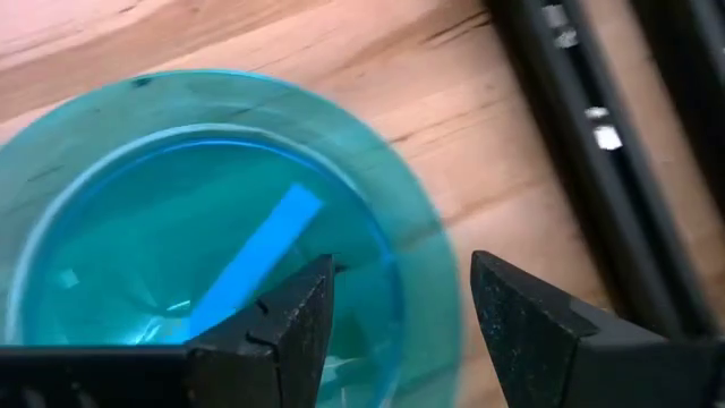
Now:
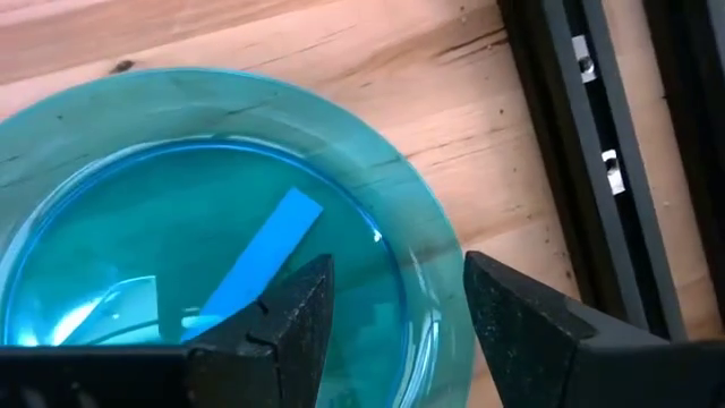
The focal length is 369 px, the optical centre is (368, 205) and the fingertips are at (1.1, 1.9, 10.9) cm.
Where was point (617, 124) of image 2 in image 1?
[602, 82]
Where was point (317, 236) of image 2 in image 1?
[315, 228]
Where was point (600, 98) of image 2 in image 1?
[583, 60]
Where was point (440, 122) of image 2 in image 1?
[432, 104]
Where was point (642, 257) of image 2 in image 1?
[647, 217]
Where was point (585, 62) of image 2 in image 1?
[561, 29]
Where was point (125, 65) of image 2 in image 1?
[145, 81]
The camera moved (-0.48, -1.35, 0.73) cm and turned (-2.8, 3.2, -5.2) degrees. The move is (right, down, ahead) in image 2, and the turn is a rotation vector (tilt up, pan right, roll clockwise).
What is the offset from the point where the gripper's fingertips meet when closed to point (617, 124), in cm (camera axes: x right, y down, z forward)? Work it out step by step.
Match in image 1: (602, 82)
Lens distortion: small
With the camera's turn undone = (602, 82) rotated by (2.8, -3.2, 5.2) degrees = (588, 87)
Disparity in y = 87 − 124 = -37 px
Pixels from centre = 87 − 205 = -118 px
Depth = (focal length × move down − pixels from centre × move ahead) / disparity = (369 × (-1.35) − (-118) × 0.73) / (-37) = (-498.15 − (-86.14)) / (-37) = -412.01 / (-37) = 11.1 cm
Right of the camera = (x − centre x) × depth / focal length = (617 − 368) × 11.1 / 369 = 7.5 cm
Down from the camera = (y − centre y) × depth / focal length = (124 − 205) × 11.1 / 369 = -2.4 cm
Offset = (right, down, depth) − fingertips = (7.5, -2.4, 11.1) − (1.1, 1.9, 10.9) = (6.4, -4.3, 0.2) cm
Between the fingers? no
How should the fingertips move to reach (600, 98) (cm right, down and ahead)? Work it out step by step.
Match in image 1: (583, 60)
Lens distortion: small
With the camera's turn undone = (583, 60) rotated by (2.8, -3.2, 5.2) degrees = (573, 63)
Disparity in y = 63 − 98 = -35 px
Pixels from centre = 63 − 205 = -142 px
Depth = (focal length × move down − pixels from centre × move ahead) / disparity = (369 × (-1.35) − (-142) × 0.73) / (-35) = (-498.15 − (-103.66)) / (-35) = -394.49 / (-35) = 11.3 cm
Right of the camera = (x − centre x) × depth / focal length = (600 − 368) × 11.3 / 369 = 7.1 cm
Down from the camera = (y − centre y) × depth / focal length = (98 − 205) × 11.3 / 369 = -3.3 cm
Offset = (right, down, depth) − fingertips = (7.1, -3.3, 11.3) − (1.1, 1.9, 10.9) = (6.0, -5.2, 0.4) cm
Between the fingers? no
